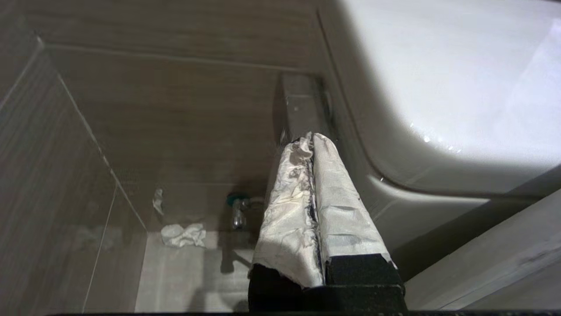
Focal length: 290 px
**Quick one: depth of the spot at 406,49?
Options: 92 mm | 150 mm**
150 mm

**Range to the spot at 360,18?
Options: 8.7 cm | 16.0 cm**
16.0 cm

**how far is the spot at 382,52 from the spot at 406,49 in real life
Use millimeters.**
14 mm

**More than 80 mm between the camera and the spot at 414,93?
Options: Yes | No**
Yes

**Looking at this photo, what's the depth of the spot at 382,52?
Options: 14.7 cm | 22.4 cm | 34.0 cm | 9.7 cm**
14.7 cm

